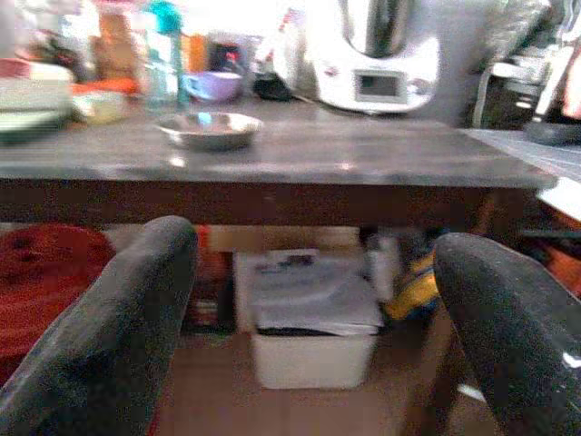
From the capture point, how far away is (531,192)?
20.25 inches

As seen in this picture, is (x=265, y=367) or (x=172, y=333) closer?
(x=172, y=333)

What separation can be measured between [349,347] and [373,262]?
26.4 centimetres

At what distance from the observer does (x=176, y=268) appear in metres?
0.083

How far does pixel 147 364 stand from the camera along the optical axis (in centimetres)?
6.8

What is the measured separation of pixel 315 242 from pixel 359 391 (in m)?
0.428

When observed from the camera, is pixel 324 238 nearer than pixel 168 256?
No

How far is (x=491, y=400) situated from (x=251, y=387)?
1.017 meters

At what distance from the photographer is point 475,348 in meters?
0.081

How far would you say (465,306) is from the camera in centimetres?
8.6

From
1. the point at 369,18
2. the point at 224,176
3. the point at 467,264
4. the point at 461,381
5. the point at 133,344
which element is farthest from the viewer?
the point at 369,18

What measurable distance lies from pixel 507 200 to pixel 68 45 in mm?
1029

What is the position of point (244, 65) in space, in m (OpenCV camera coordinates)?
(-0.138, -0.425, 1.024)

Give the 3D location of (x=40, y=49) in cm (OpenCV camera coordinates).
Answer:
(-59.3, -39.3, 85.1)

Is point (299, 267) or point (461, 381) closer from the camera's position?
point (461, 381)

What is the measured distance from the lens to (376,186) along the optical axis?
0.487 meters

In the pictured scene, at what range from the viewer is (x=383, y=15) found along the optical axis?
2.565 feet

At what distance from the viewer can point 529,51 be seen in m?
0.871

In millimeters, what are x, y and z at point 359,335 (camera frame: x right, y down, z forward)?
(159, 288, 896)

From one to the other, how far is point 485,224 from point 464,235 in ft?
1.647

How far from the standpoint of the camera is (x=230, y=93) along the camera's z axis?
2.948 feet

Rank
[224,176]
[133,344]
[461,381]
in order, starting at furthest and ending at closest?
[461,381] > [224,176] > [133,344]

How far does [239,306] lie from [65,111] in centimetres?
70.8
